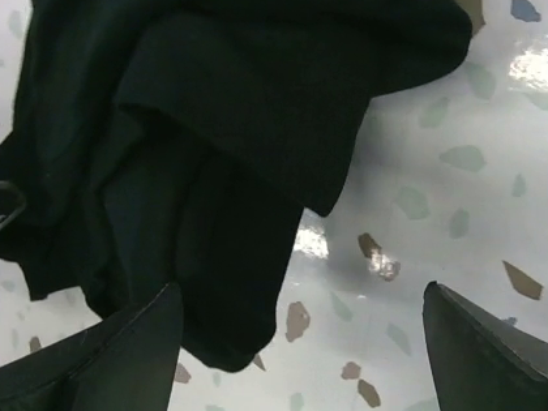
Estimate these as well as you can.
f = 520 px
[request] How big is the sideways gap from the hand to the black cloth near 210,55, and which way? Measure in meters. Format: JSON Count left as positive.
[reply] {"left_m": 0.027}
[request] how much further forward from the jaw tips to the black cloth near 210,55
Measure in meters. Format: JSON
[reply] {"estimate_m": 0.057}
